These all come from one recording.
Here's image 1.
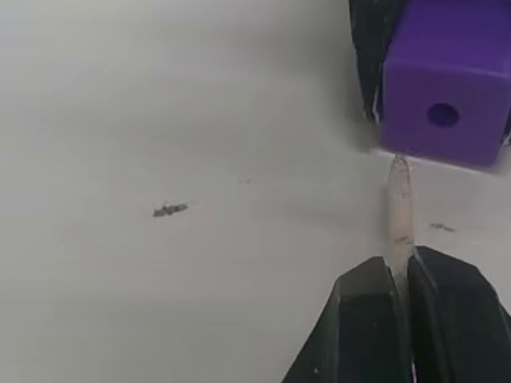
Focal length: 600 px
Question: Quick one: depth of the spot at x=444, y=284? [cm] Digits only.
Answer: 7.5

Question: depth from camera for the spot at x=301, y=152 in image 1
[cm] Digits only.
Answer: 15.3

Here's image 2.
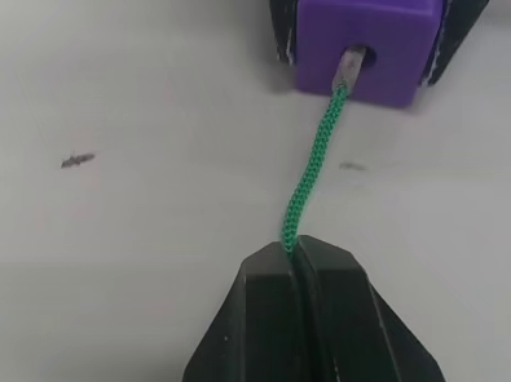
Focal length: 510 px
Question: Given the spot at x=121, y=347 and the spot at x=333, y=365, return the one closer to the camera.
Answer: spot at x=333, y=365

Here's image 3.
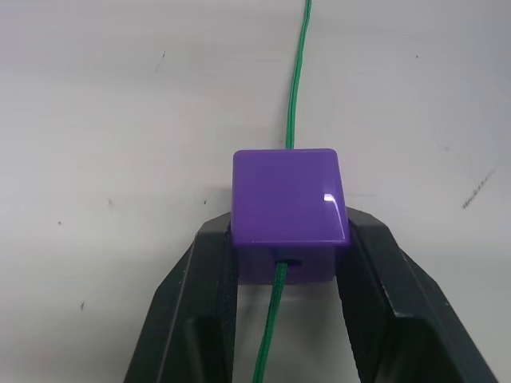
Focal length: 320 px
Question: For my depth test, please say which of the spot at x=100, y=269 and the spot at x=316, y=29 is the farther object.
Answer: spot at x=316, y=29

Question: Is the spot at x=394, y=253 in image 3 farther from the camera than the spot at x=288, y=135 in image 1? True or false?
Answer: False.

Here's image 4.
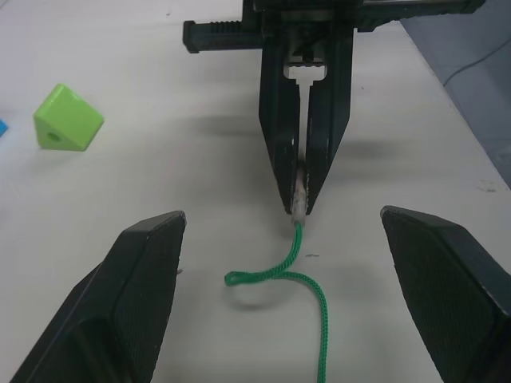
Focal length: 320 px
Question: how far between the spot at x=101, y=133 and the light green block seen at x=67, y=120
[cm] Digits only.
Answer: 2.4

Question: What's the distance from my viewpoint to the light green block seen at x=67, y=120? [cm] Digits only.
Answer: 18.8

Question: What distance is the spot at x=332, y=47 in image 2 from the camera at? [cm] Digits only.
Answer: 11.1

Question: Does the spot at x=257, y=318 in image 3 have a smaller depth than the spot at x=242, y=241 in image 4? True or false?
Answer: True.

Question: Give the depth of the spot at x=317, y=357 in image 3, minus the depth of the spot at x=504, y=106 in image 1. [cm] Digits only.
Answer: -3.9

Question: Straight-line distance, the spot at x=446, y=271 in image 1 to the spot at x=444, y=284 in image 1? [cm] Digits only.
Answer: 0.5

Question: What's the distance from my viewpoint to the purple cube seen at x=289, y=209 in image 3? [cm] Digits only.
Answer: 7.8

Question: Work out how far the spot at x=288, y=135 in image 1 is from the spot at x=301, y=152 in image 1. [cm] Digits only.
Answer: 0.7

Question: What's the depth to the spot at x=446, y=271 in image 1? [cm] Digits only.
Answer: 7.9

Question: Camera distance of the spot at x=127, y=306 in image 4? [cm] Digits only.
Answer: 6.1

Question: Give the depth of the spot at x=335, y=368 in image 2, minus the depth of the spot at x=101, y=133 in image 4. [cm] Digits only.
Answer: -14.9

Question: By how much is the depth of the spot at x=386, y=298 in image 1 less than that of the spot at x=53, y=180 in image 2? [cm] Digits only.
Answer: 4.0

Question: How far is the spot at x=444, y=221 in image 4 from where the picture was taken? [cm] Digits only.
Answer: 7.9

